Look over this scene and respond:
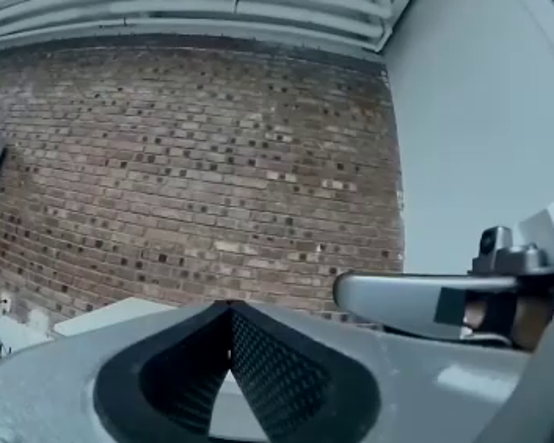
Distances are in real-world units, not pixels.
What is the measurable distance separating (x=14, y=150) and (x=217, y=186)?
1518mm

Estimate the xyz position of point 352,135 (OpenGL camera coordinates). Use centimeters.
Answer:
(48.7, 52.4, -142.7)

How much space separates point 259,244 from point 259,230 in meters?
0.073

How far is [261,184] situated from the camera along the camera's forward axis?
1273mm

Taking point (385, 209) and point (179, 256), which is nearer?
point (179, 256)

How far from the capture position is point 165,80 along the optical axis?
1254 mm

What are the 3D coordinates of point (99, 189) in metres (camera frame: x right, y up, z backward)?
(-0.994, 0.159, -1.093)

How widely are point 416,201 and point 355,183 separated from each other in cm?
37.6

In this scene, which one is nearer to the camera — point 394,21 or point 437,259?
point 437,259

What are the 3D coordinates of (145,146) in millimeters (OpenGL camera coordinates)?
(-753, 422, -1176)

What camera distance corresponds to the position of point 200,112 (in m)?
1.266

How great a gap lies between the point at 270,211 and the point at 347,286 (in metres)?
1.121

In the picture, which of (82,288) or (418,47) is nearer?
(82,288)

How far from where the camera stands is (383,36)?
1.306m

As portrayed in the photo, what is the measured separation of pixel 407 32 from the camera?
130.2 centimetres

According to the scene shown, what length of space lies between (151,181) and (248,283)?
2.489 feet

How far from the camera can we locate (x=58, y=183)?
3.412ft

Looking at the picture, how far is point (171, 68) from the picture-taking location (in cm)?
127.4

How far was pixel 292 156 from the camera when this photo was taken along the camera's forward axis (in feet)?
4.367

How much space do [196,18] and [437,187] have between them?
72.15 inches

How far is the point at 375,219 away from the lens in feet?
4.507
